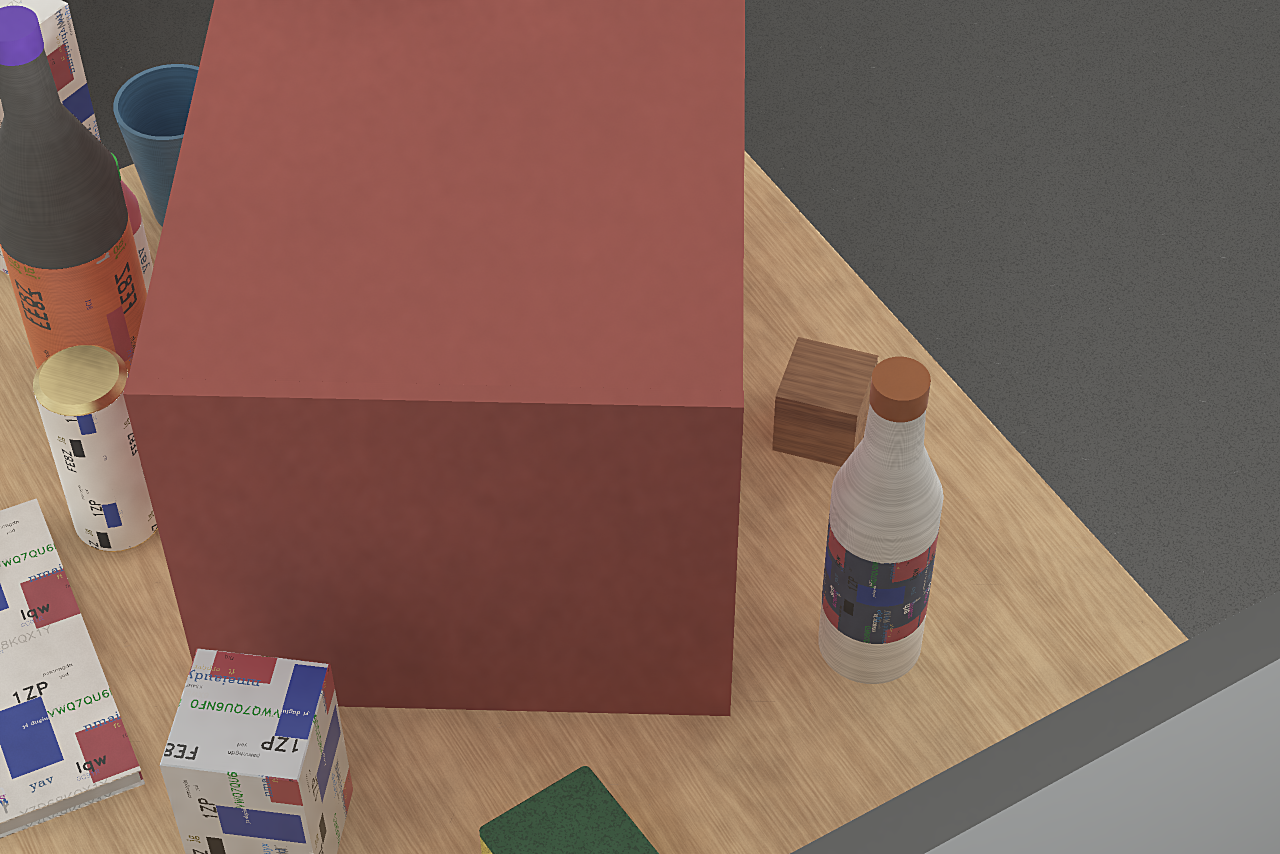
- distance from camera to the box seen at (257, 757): 1.19 metres
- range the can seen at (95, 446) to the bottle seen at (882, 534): 0.45 metres
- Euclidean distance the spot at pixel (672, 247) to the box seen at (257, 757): 0.33 metres
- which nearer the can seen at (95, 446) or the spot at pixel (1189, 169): the can seen at (95, 446)
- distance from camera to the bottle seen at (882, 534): 1.26 metres
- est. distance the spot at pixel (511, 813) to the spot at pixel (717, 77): 0.41 metres
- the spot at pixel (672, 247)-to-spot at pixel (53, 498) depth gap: 0.24 metres
